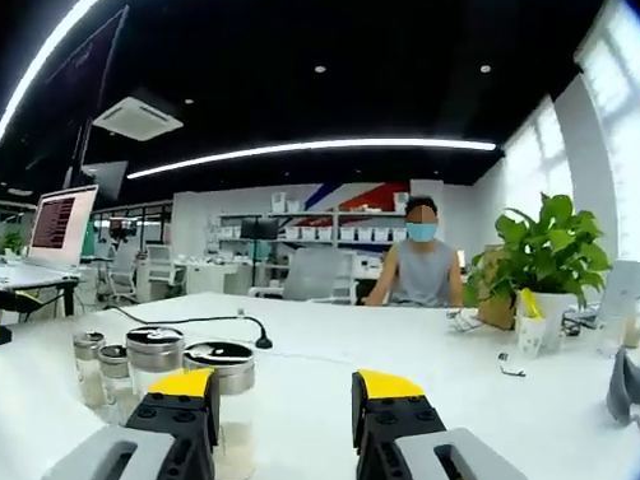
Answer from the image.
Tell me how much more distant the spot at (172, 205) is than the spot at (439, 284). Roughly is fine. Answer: About 3.2 m.
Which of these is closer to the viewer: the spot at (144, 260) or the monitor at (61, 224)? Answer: The monitor at (61, 224).
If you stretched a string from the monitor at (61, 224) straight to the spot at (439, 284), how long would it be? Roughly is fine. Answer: About 1.9 m.
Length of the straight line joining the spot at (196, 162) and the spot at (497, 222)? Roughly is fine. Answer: About 4.5 m.
